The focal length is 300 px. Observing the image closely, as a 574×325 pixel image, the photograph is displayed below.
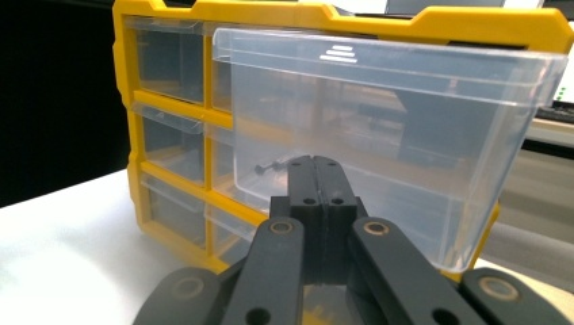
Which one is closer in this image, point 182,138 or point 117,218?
point 182,138

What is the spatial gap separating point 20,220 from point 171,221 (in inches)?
9.46

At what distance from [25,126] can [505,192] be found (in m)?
1.850

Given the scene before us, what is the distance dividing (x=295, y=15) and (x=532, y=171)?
1.522m

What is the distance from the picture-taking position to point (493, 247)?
136.2cm

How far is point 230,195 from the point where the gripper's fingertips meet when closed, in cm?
22.2

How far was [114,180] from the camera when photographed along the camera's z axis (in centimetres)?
57.2

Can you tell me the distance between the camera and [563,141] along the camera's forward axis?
929 mm

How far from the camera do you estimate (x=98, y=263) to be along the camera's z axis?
0.375 m

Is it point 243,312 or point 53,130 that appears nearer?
point 243,312

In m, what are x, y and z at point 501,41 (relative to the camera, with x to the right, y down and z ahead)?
(0.114, -0.064, 0.155)

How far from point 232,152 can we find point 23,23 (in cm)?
84.0

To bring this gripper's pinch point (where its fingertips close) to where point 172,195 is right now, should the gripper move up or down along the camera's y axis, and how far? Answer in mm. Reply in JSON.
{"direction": "down", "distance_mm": 35}

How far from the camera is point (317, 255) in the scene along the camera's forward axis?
84 mm

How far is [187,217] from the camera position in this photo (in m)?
0.382

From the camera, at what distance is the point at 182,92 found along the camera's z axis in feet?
1.047

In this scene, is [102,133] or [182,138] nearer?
[182,138]

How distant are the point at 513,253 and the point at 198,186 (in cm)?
155.2

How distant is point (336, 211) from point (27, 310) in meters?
0.389

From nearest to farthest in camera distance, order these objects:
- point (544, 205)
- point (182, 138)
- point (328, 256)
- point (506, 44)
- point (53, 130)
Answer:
point (328, 256) → point (506, 44) → point (182, 138) → point (53, 130) → point (544, 205)

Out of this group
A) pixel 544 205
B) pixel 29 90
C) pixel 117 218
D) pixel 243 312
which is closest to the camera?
pixel 243 312

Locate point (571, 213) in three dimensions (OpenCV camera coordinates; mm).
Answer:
(1226, 221, 1257)

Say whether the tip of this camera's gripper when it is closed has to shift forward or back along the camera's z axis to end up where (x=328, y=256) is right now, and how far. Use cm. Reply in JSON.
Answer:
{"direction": "back", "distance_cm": 2.8}

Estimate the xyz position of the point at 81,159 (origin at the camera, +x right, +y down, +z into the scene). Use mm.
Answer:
(-673, -9, 962)

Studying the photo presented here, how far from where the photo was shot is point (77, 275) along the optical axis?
354mm

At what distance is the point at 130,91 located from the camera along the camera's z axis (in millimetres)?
353

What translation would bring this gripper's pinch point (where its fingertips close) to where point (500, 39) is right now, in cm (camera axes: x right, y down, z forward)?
(10.5, -7.1, 4.3)
